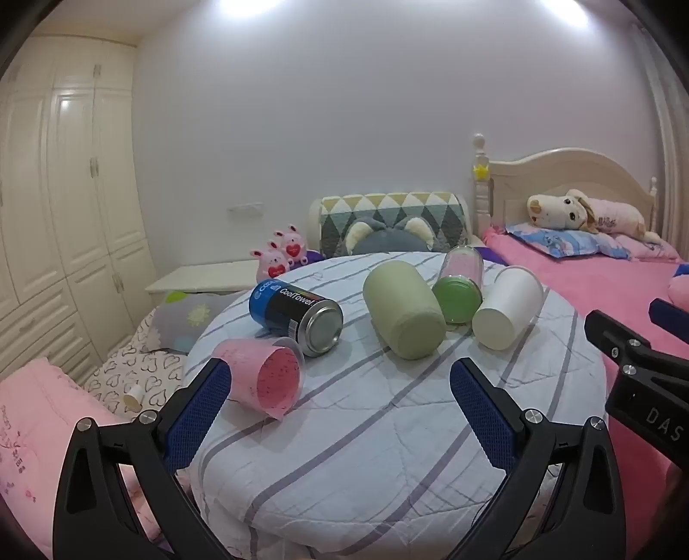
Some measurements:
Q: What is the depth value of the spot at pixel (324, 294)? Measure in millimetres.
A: Approx. 420 mm.
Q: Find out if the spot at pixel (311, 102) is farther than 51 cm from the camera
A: Yes.
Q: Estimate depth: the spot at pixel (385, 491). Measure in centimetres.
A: Approx. 12.9 cm.
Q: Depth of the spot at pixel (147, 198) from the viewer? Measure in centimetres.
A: Approx. 147.8 cm.
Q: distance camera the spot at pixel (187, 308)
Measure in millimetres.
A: Approx. 1055 mm.
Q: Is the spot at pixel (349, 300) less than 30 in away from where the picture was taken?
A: Yes.
